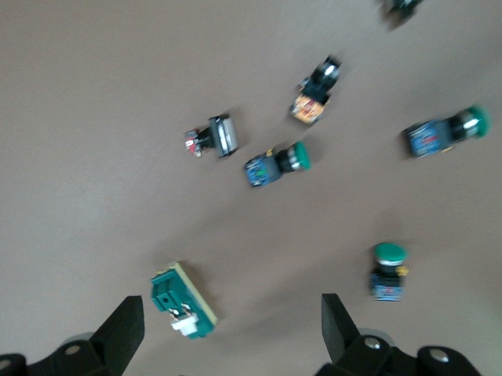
What is the longest dimension of the switch? Roughly is fine. Spell it out.

One hundred twenty-three millimetres

